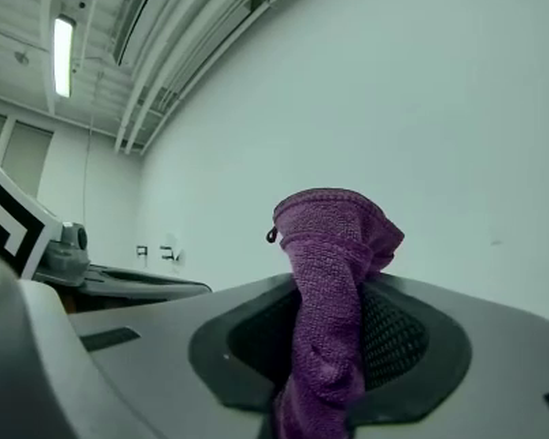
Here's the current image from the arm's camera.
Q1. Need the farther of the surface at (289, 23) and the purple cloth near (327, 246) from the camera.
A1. The surface at (289, 23), by depth.

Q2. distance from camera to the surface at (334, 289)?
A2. Roughly 3.4 inches from the viewpoint.

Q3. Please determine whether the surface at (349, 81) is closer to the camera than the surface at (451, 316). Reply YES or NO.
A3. NO.

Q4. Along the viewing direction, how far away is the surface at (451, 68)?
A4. Estimated at 12.2 inches.

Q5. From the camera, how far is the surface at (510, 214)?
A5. It's roughly 10.1 inches from the lens.

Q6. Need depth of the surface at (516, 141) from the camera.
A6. I'd say 8.8 inches.

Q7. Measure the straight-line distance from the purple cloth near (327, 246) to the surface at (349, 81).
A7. It comes to 27.1 inches.

